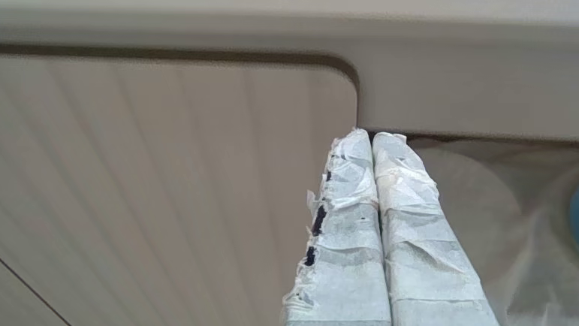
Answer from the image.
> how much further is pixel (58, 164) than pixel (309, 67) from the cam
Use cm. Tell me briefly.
By about 12.1 cm.
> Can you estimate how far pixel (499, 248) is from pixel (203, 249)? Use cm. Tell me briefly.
~40.9 cm
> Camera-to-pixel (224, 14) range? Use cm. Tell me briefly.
28.6 cm.
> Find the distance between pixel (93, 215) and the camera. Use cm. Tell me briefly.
Its depth is about 48.1 cm.
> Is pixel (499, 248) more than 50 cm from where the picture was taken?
yes
